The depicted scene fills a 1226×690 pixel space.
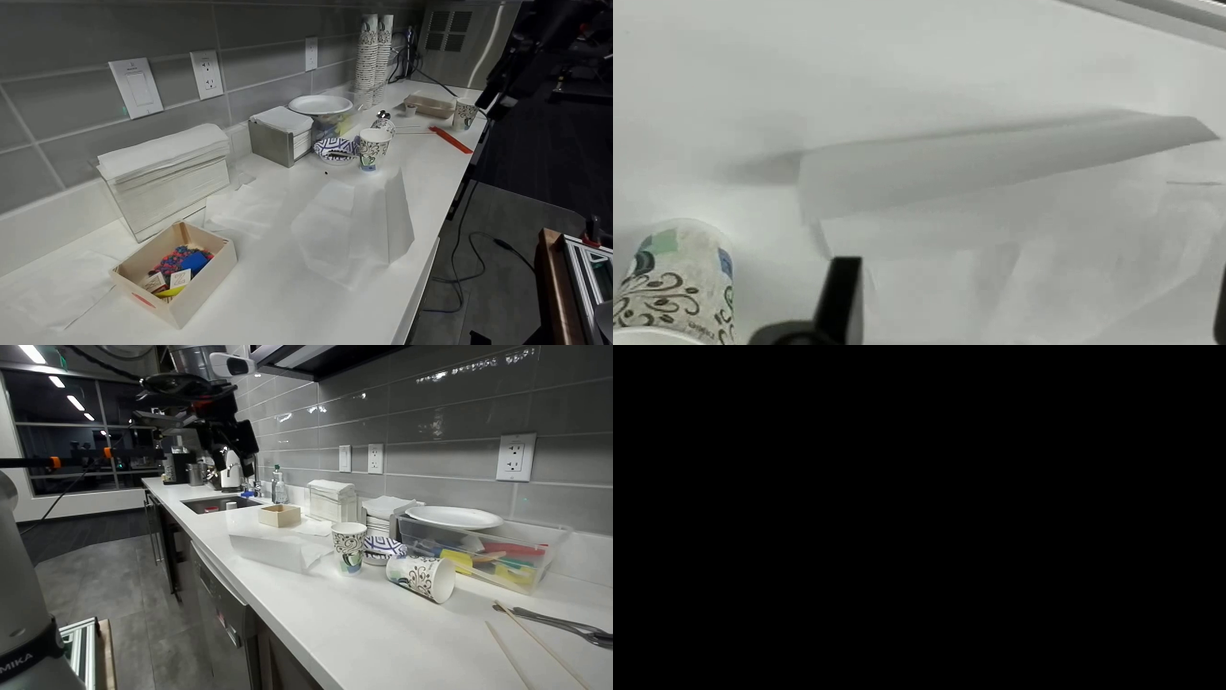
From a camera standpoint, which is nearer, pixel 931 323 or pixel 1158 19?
pixel 1158 19

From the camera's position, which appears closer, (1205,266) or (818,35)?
(818,35)

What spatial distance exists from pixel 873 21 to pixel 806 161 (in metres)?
0.10

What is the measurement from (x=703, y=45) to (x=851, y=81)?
0.08 m

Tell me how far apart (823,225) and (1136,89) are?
217 mm

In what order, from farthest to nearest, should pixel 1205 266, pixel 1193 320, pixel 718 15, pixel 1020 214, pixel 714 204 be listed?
pixel 1193 320 → pixel 1205 266 → pixel 1020 214 → pixel 714 204 → pixel 718 15

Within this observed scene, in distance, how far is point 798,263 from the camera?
1.521ft

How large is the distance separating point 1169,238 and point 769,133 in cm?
29.6

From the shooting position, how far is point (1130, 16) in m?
0.39

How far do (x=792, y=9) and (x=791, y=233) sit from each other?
0.15 m

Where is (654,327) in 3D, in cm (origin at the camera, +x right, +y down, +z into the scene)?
(-13.7, 8.0, 33.6)

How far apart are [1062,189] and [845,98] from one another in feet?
0.53

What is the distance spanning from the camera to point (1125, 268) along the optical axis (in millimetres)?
499

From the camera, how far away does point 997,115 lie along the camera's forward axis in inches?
16.32

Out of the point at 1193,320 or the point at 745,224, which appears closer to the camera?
the point at 745,224

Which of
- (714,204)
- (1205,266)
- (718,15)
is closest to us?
(718,15)

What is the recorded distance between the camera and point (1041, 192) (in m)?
0.45

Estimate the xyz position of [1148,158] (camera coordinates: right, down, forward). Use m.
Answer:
(0.151, -0.009, 0.443)

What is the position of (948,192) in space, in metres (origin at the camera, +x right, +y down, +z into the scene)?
(0.019, 0.014, 0.438)

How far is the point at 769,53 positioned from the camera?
37.7 cm

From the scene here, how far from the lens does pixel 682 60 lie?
37.4 cm

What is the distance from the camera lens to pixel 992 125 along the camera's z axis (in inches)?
16.47

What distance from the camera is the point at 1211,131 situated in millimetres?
440
